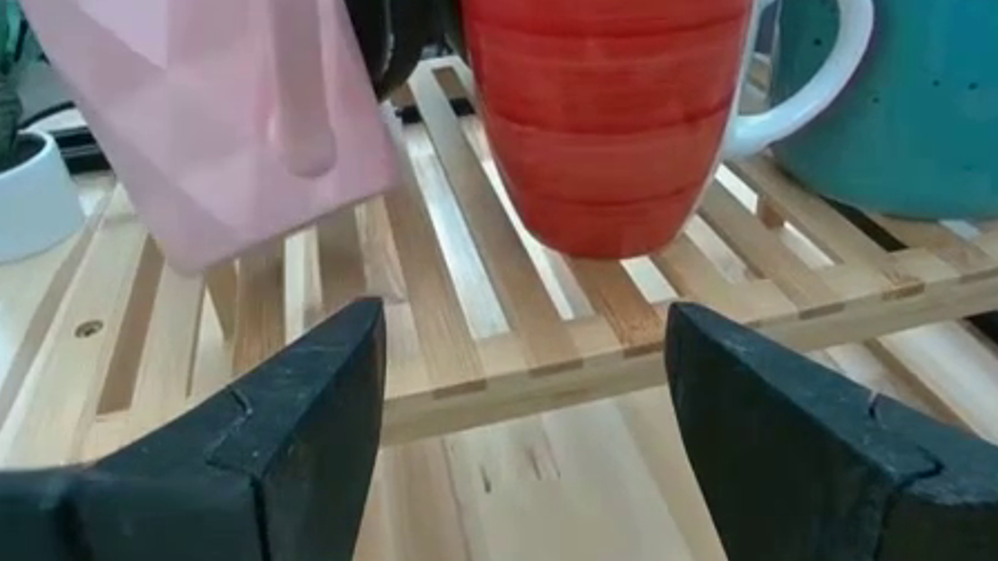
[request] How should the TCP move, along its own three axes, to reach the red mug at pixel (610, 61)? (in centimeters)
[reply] right: 2.7 cm; up: 2.6 cm; forward: 9.8 cm
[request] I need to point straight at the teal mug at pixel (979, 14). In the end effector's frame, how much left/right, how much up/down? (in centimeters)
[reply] right: 13.6 cm; up: 3.7 cm
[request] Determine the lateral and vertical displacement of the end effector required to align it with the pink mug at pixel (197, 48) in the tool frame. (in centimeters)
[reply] left: 7.8 cm; up: 3.1 cm
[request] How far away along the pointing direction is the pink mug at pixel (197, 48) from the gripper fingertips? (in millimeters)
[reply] ~86 mm
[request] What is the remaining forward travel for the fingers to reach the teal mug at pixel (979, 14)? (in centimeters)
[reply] ~11.7 cm
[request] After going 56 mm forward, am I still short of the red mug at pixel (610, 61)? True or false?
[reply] true
